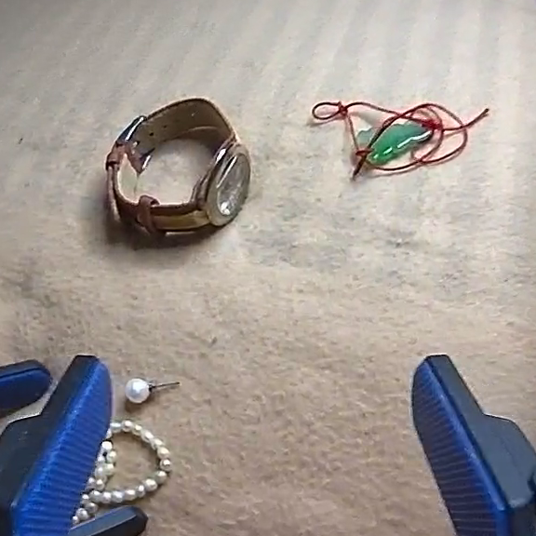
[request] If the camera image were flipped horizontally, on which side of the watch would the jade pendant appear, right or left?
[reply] left
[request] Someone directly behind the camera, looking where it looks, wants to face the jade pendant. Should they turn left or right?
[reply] right
